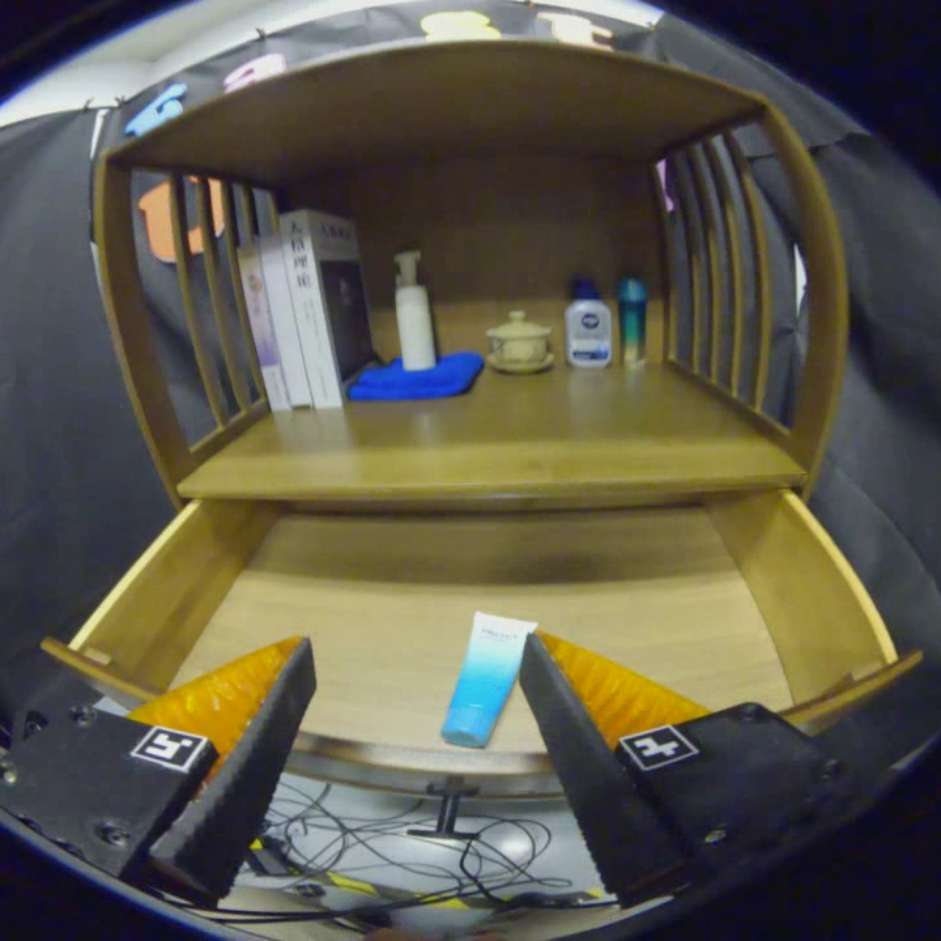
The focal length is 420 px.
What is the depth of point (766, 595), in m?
0.244
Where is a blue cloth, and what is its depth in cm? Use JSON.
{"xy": [387, 383], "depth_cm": 47.0}
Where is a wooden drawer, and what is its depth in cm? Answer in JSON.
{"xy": [706, 590], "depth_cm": 28.7}
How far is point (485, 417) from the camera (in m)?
0.387
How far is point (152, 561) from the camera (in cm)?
26.8
